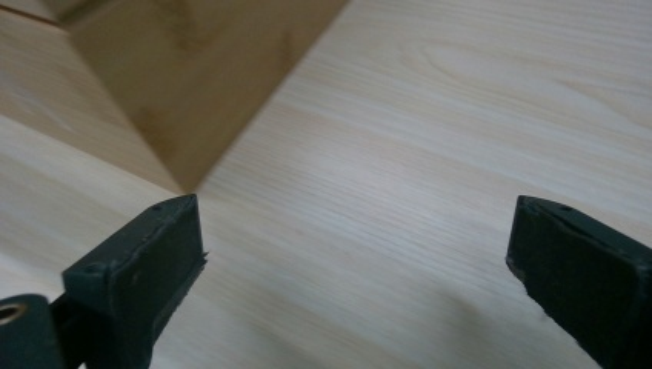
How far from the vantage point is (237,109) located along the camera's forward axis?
14.6 cm

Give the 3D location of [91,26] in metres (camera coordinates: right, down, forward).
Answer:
(-0.057, -0.039, 0.080)

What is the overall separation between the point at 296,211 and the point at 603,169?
12.9cm

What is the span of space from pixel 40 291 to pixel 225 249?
0.066 metres

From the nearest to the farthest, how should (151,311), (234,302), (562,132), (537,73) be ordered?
(151,311), (234,302), (562,132), (537,73)

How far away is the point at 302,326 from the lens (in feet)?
0.358

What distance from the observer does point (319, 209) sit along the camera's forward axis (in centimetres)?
13.3

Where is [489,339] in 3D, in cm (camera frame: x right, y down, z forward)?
(5.2, 4.9, 10.5)

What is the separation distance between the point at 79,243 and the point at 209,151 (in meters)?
0.061

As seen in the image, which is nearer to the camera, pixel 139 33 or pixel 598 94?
pixel 139 33

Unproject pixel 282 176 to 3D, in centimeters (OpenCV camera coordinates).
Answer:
(-1.8, -0.4, 14.2)

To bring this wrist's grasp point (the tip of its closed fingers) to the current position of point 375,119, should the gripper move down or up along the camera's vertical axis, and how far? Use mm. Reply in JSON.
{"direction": "up", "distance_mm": 40}

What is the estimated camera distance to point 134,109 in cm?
10.0

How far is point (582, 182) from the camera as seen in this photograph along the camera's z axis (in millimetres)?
135

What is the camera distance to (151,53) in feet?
0.322

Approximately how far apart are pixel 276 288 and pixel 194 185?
2.17 inches

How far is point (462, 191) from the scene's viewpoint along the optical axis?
135 millimetres

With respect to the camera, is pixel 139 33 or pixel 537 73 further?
pixel 537 73

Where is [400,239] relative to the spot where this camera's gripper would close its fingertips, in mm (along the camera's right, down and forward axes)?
(19, 12, 12)

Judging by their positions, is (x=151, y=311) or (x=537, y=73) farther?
(x=537, y=73)

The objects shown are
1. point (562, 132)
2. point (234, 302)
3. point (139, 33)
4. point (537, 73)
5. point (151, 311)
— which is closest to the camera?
point (151, 311)

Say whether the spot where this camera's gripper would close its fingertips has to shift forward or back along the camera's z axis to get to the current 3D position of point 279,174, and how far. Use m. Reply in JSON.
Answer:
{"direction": "forward", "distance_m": 0.030}

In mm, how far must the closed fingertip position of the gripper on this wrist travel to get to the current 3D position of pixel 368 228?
19

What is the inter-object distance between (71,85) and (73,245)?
0.066 m

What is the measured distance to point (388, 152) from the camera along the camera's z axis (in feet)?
0.481

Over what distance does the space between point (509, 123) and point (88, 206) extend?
0.188 m

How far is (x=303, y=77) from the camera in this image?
0.177m
